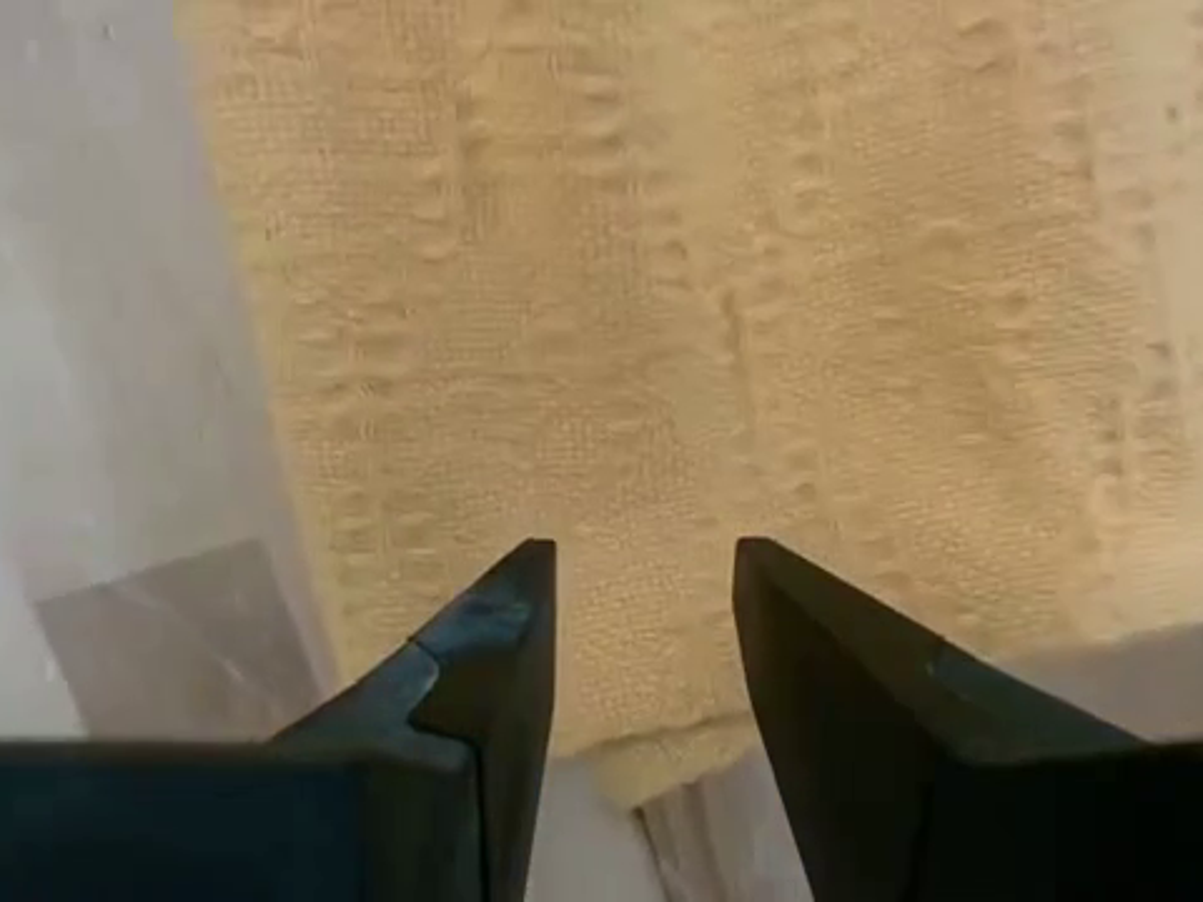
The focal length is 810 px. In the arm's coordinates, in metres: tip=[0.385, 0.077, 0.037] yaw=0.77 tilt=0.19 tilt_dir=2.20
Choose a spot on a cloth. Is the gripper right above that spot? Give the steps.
Cloth: pixel (843, 276)
Going straight down, the gripper lands at: (632, 528)
Offset right in the picture ≈ 0.036 m
Offset up in the picture ≈ 0.043 m
Picture right, in the arm's axes = (cos(yaw), sin(yaw)) = (cos(0.77), sin(0.77)) = (0.718, 0.696)
Picture up, in the arm's axes = (-sin(yaw), cos(yaw)) = (-0.696, 0.718)
Move = offset right × picture right + offset up × picture up = 0.036 × (0.718, 0.696) + 0.043 × (-0.696, 0.718) = (-0.004, 0.056) m
Goal = tip + move = (0.385, 0.077) + (-0.004, 0.056) = (0.381, 0.133) m
Distance to move = √((-0.004)² + 0.056²) = 0.056 m
Lined up (within 0.02 m)? 0.056 ≥ 0.02, so no
